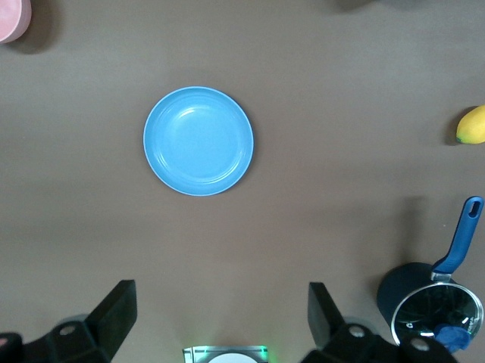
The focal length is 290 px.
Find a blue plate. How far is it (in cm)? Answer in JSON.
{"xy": [198, 135], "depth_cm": 54.4}
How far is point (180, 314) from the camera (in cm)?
65.6
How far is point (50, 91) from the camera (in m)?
0.53
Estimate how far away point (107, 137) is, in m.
0.55
